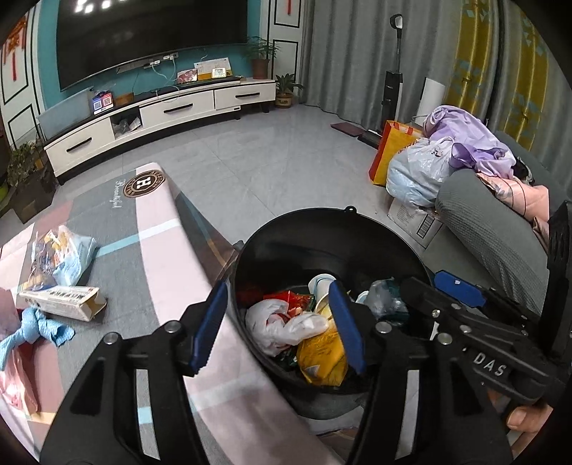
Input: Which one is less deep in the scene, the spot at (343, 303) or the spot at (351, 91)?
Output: spot at (343, 303)
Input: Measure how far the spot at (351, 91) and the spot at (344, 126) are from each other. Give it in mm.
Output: 424
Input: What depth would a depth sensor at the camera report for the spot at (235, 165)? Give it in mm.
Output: 1187
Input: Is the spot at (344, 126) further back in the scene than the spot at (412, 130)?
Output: Yes
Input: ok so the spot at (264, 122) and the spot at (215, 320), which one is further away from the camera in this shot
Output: spot at (264, 122)
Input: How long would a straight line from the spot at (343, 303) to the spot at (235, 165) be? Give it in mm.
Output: 1190
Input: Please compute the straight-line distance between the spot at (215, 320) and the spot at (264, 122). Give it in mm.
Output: 1883
